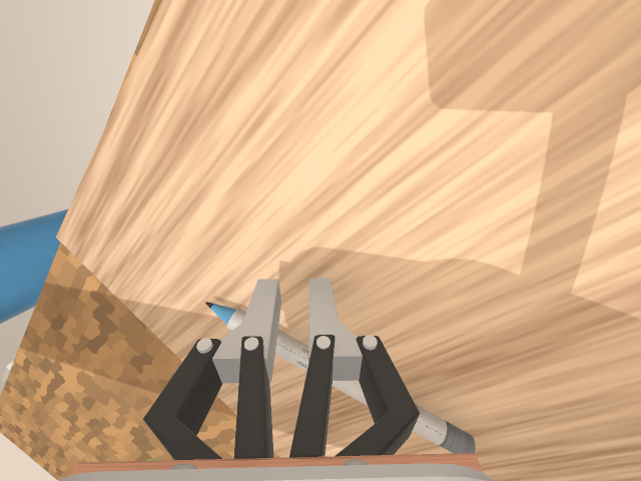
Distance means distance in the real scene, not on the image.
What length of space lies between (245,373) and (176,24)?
4.91 inches

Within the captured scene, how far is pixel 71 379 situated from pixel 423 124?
34.6 centimetres

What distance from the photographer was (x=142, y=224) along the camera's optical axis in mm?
149

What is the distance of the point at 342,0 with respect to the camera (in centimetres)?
8.6

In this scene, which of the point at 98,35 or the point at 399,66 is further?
the point at 98,35

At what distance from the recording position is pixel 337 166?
106 millimetres

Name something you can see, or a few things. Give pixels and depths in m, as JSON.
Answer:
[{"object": "marker", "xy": [299, 358], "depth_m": 0.138}]

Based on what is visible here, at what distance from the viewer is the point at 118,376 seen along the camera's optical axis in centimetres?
22.5

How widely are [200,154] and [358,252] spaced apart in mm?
80

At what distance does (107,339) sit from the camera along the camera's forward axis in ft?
0.68

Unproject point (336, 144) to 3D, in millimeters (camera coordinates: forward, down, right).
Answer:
(103, -35, 6)

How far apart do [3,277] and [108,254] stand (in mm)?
195

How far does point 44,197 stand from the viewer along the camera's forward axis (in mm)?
1385

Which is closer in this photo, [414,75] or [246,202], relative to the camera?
[414,75]

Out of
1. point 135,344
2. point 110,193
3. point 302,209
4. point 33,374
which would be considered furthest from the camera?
point 33,374

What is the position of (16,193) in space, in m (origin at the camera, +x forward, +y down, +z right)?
(1.438, -0.240, -1.566)

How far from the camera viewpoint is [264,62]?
10.0 centimetres

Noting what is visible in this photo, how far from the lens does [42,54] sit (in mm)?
1062
